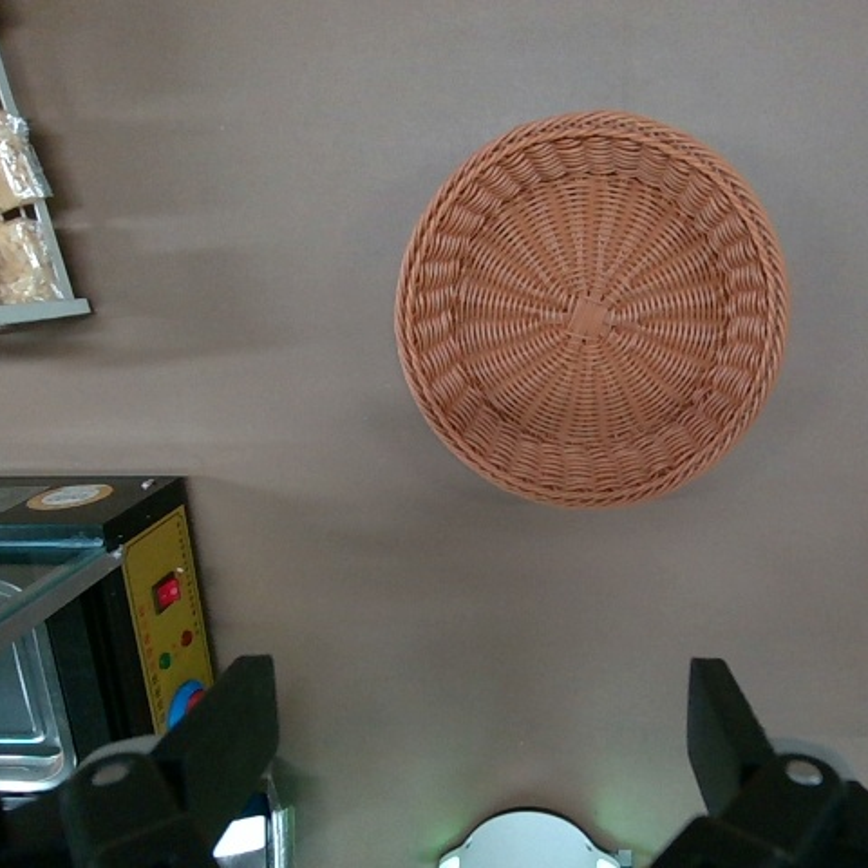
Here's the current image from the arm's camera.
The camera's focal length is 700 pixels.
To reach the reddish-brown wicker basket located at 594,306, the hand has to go right.
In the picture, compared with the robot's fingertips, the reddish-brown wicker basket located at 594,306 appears higher.
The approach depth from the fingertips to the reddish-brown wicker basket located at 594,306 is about 41.8 cm.
